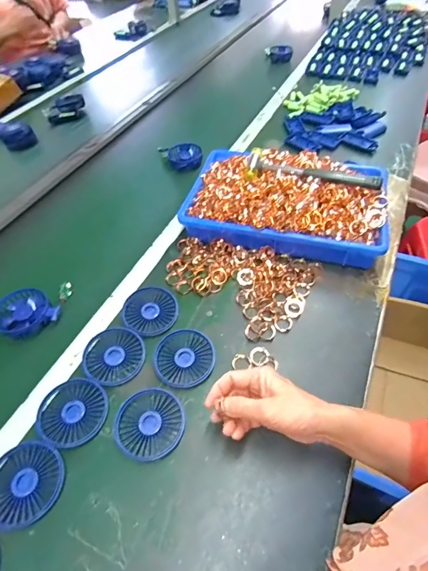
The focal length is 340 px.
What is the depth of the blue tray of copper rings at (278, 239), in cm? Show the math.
Edge pixels: (180, 206), (389, 232)
Actual size ≈ 40.4 cm
Size in the image = √((389 − 180)² + (232 − 206)²) = 211 px
Depth = focal length × actual size ÷ size in the image = 340 × 40.4 ÷ 211 = 65.1 cm
